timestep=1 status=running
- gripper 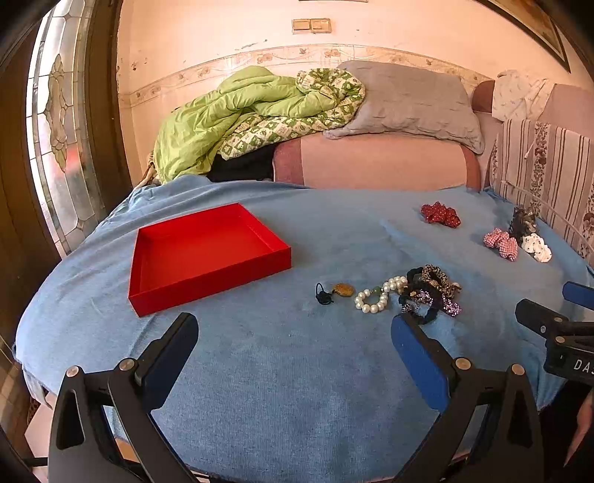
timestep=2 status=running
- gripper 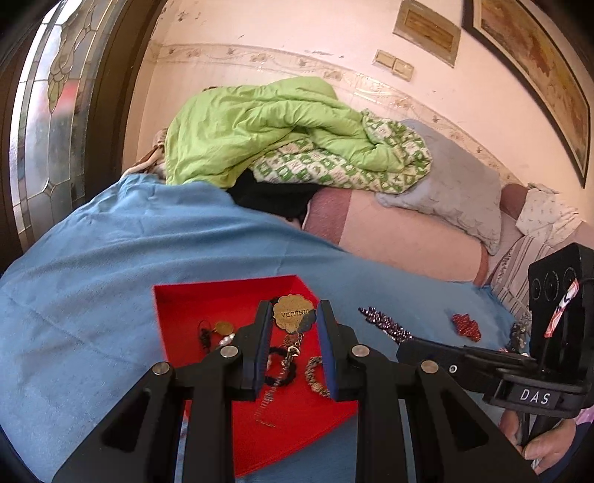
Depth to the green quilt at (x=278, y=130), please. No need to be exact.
Approx. 601 mm
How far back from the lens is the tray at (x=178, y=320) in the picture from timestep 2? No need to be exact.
Approx. 256 mm
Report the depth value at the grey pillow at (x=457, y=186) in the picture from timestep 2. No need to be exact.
Approx. 654 mm
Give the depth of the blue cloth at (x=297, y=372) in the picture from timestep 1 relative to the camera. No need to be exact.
Approx. 188 mm
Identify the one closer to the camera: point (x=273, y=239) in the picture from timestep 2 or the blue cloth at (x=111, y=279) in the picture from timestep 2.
The blue cloth at (x=111, y=279) in the picture from timestep 2
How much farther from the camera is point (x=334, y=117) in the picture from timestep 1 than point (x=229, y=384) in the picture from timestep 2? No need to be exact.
598 mm
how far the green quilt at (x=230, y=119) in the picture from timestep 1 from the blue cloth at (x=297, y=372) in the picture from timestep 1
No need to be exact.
Approx. 822 mm
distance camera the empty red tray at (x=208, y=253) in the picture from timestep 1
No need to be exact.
Approx. 378 mm
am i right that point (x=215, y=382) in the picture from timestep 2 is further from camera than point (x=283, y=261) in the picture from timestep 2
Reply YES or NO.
NO
